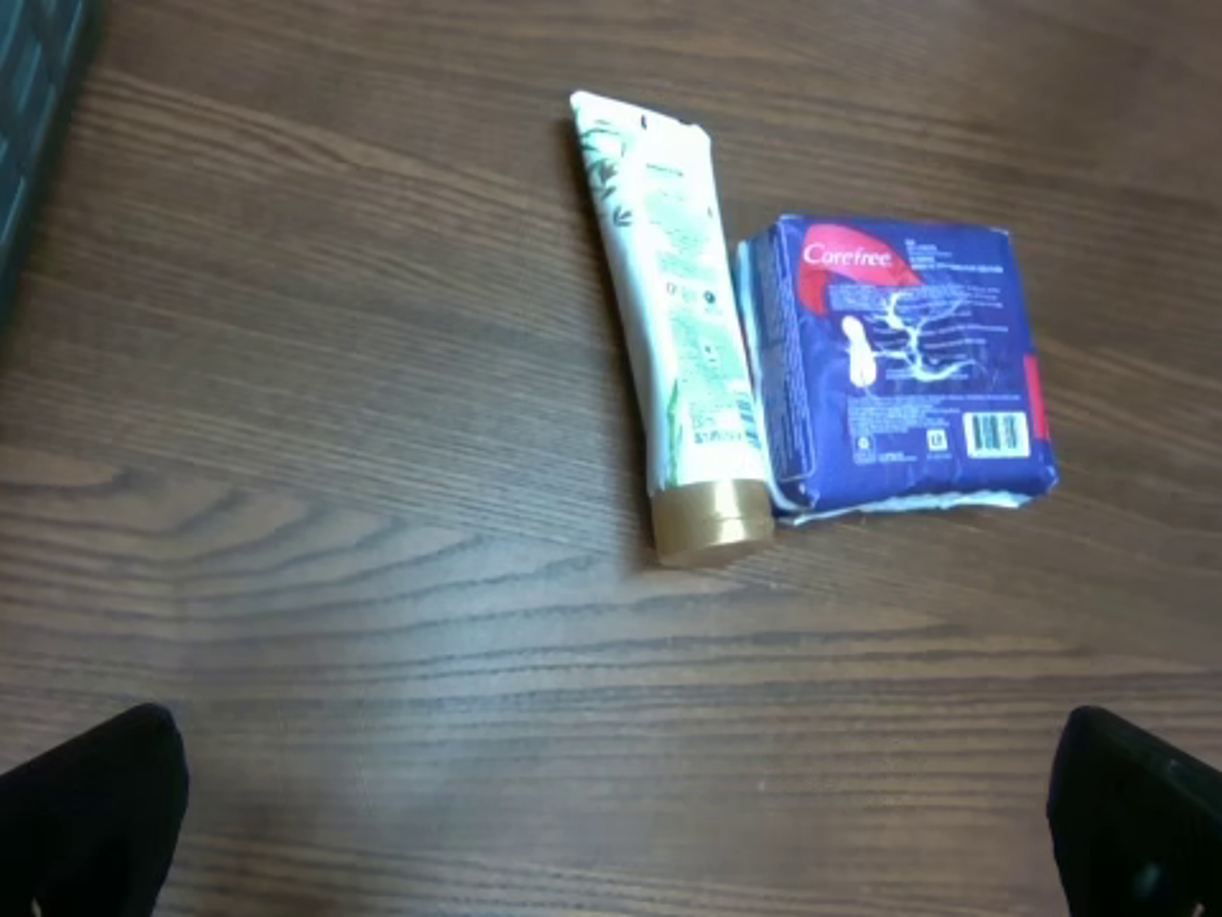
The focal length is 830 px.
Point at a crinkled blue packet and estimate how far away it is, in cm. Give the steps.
Pixel: (892, 357)
Endpoints: (868, 220), (919, 509)
Size in pixels = √((919 − 868)² + (509 − 220)²) = 293 px
Actual size ≈ 12.4 cm
Distance from the camera = focal length × actual size ÷ size in pixels = 830 × 12.4 ÷ 293 = 35.1 cm
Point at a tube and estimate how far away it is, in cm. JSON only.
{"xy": [647, 156], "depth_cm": 36.5}
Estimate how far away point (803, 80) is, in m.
0.43
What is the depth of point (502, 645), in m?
0.33
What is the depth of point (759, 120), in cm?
42.1
